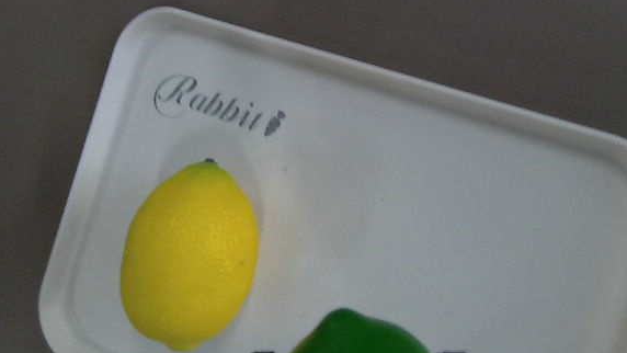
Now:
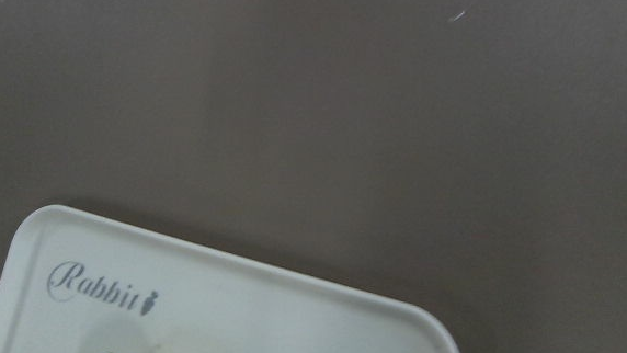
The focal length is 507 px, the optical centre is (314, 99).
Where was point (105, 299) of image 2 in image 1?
[222, 117]
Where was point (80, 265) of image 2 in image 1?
[192, 79]
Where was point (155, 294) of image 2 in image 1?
[281, 114]
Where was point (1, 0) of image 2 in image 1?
out of view
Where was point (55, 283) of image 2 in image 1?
[163, 98]
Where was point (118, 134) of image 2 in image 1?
out of view
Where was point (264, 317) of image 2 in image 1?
[415, 143]
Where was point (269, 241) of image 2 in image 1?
[424, 60]
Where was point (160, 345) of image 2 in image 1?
[286, 168]
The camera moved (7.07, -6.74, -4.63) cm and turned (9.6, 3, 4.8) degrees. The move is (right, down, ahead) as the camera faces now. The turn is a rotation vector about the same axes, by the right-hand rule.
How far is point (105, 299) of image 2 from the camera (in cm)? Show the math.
Same point in image 1: (222, 117)
Lens distortion: small
With the camera's turn undone = (222, 117) rotated by (-9.6, -3, -4.8) degrees = (197, 213)
Parallax in x = 197 - 105 = 92 px
Pixels from centre = 197 - 314 = -117 px
Depth = (focal length × move right - pixels from centre × move ahead) / parallax = (507 × 7.07 - (-117) × (-4.63)) / 92 = (3584.49 - 541.71) / 92 = 3042.78 / 92 = 33.1 cm
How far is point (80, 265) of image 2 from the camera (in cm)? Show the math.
Same point in image 1: (192, 79)
Lens distortion: small
With the camera's turn undone = (192, 79) rotated by (-9.6, -3, -4.8) degrees = (165, 176)
Parallax in y = 176 - 265 = -89 px
Pixels from centre = 176 - 99 = 77 px
Depth = (focal length × move down - pixels from centre × move ahead) / parallax = (507 × (-6.74) - 77 × (-4.63)) / (-89) = (-3417.18 - (-356.51)) / (-89) = -3060.67 / (-89) = 34.4 cm
